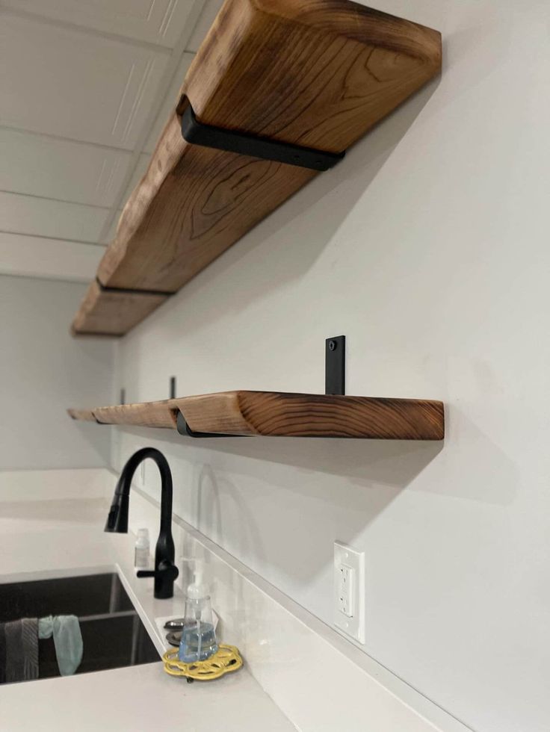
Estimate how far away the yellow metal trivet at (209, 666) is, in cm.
106.2
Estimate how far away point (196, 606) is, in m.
1.12
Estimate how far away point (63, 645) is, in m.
1.47
